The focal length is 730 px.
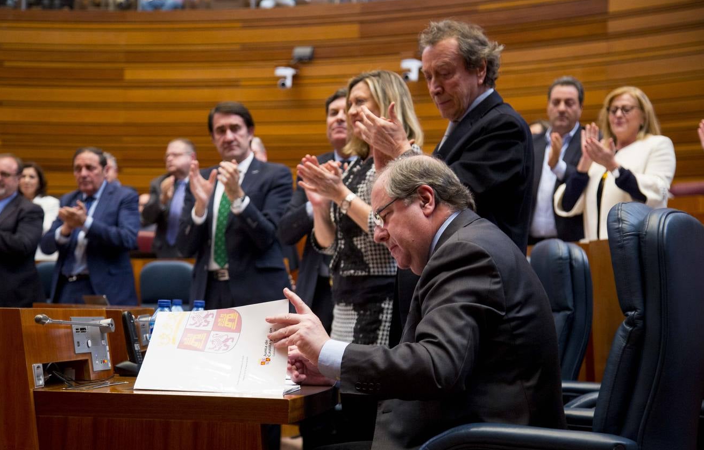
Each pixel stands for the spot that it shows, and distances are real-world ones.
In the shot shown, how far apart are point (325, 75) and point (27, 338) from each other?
559cm

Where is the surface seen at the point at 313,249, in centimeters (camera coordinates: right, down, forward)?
(-15, 10, 289)

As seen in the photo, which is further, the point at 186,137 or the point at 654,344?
the point at 186,137

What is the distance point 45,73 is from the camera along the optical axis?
7.26 meters

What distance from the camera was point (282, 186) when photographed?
3.08 meters

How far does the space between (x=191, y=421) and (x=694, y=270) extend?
0.99 metres

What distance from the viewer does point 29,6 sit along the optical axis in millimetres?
7349

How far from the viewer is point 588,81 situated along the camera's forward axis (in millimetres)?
5871

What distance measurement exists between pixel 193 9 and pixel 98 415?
20.9 feet

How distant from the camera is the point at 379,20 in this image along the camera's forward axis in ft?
21.8

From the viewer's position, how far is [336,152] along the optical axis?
301cm

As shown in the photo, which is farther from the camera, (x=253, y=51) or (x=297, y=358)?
(x=253, y=51)

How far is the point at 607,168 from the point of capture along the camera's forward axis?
312cm

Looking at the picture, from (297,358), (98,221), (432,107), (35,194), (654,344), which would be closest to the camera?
(654,344)

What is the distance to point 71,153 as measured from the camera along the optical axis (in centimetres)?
723

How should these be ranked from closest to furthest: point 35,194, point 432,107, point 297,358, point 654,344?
point 654,344, point 297,358, point 35,194, point 432,107

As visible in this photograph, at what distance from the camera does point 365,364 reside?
1.31 m

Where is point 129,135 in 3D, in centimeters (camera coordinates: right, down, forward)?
(-222, -89, 721)

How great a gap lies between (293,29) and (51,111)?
8.44ft

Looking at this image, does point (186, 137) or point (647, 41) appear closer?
point (647, 41)

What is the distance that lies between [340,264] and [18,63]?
6258mm

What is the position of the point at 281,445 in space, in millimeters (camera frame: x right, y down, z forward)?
(-374, 1174, 3844)

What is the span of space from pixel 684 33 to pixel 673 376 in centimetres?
493
